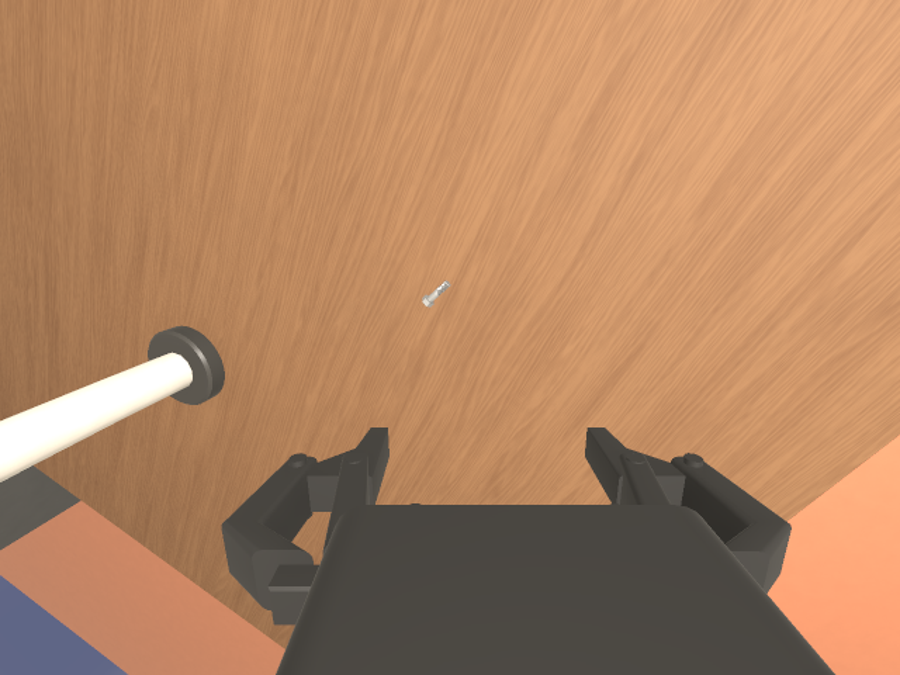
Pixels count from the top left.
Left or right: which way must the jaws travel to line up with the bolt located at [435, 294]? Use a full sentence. To bring the tool in line with the bolt located at [435, 294], nudge it left.
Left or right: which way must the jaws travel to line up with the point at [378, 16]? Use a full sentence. To bring the tool in line with the point at [378, 16], nudge it left.
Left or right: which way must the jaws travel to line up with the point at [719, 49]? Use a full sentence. To bring the tool in line with the point at [719, 49], nudge it right.
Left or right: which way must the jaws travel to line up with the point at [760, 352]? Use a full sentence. To bring the tool in line with the point at [760, 352], nudge it right.
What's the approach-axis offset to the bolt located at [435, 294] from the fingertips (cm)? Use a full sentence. Projected onto the approach axis, the distance from the fingertips to the bolt located at [435, 294] comes to 22.0cm.
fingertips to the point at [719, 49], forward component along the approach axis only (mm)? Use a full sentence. The along-axis distance from the fingertips to the point at [719, 49] works out to 161mm.
